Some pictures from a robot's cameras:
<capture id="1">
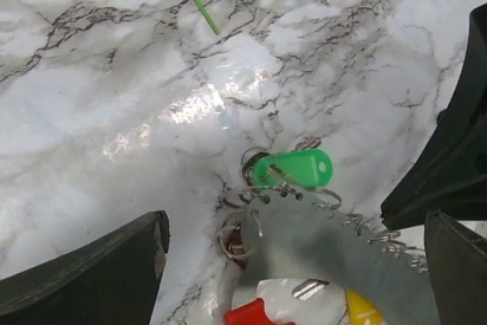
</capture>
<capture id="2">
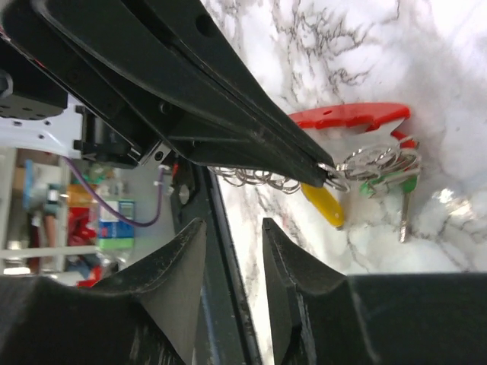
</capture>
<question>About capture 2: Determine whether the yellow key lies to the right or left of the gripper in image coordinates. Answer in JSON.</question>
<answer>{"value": "right"}</answer>
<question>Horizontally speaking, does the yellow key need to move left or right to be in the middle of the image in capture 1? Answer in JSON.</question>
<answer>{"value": "left"}</answer>
